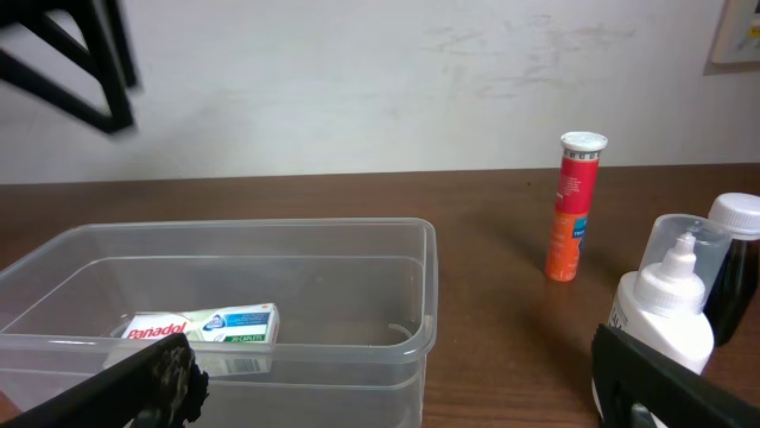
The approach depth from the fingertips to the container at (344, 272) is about 19.9 centimeters.
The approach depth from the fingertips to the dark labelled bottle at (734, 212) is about 15.3 centimeters.
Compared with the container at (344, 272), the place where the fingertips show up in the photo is lower.
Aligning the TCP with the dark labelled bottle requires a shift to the right.
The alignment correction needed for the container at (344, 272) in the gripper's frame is 2.8 centimeters left and 10.7 centimeters down.
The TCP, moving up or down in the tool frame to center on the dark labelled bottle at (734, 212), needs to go 3.0 centimeters down.
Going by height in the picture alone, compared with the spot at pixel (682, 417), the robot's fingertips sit higher.
